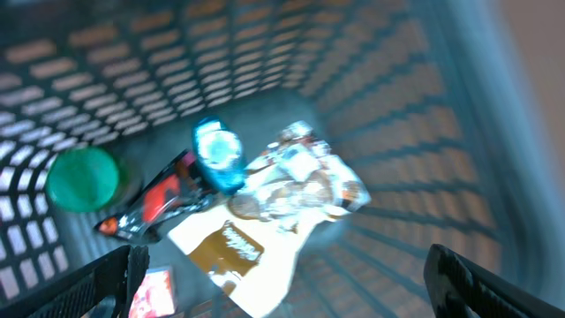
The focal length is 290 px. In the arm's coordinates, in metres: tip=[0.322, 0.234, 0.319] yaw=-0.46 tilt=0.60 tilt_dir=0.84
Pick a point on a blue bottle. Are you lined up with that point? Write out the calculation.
Blue bottle: pixel (218, 148)
Where the gripper would land if lowered vertically: (241, 210)
Offset right in the image ≈ -0.029 m
Offset up in the image ≈ 0.063 m
Image right, in the arm's axes = (cos(yaw), sin(yaw)) = (cos(-0.46), sin(-0.46)) = (0.896, -0.444)
Image up, in the arm's axes = (-sin(yaw), cos(yaw)) = (0.444, 0.896)
Move = offset right × image right + offset up × image up = -0.029 × (0.896, -0.444) + 0.063 × (0.444, 0.896) = (0.002, 0.069) m
New position = tip + move = (0.322, 0.234) + (0.002, 0.069) = (0.324, 0.303) m
Distance to move = √(0.002² + 0.069²) = 0.069 m
Lined up (within 0.02 m)? 0.069 ≥ 0.02, so no
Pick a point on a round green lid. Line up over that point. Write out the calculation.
Round green lid: pixel (83, 177)
Where the gripper would land if lowered vertically: (241, 210)
Offset right in the image ≈ -0.163 m
Offset up in the image ≈ 0.035 m
Image right, in the arm's axes = (cos(yaw), sin(yaw)) = (cos(-0.46), sin(-0.46)) = (0.896, -0.444)
Image up, in the arm's axes = (-sin(yaw), cos(yaw)) = (0.444, 0.896)
Move = offset right × image right + offset up × image up = -0.163 × (0.896, -0.444) + 0.035 × (0.444, 0.896) = (-0.131, 0.104) m
New position = tip + move = (0.322, 0.234) + (-0.131, 0.104) = (0.191, 0.338) m
Distance to move = √((-0.131)² + 0.104²) = 0.167 m
Lined up to begin with (within 0.02 m)? 0.167 ≥ 0.02, so no
